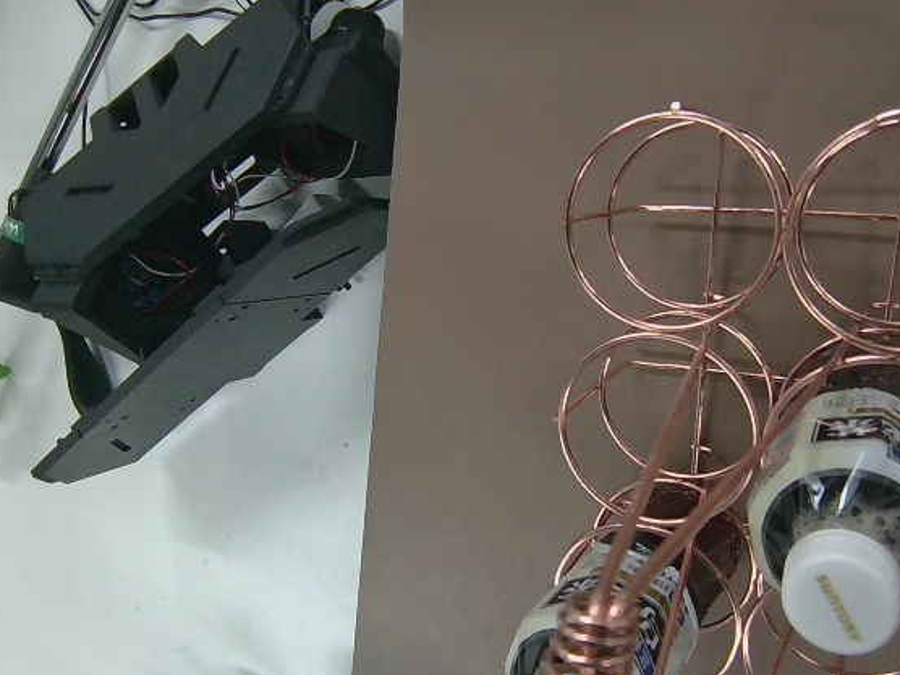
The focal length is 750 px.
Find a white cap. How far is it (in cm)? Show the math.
Position in the image: (842, 578)
Opposite edges: (842, 530), (842, 653)
Apparent size = 653 - 530 = 123 px
True size ≈ 3.8 cm
Distance from the camera = focal length · true size / apparent size = 750 · 3.8 / 123 = 23.2 cm
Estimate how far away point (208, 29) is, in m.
0.651
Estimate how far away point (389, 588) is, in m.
0.535
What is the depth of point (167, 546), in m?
0.754
